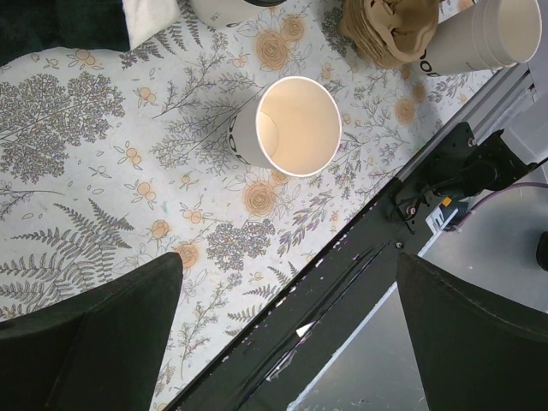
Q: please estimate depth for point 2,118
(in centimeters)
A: 32.4 centimeters.
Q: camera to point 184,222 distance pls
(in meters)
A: 0.398 meters.
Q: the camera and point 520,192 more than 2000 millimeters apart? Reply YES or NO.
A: NO.
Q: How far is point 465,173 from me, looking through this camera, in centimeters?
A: 46.9 centimeters.
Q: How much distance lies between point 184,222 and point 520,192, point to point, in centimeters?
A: 63.0 centimeters.
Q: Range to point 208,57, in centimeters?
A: 39.6 centimeters.
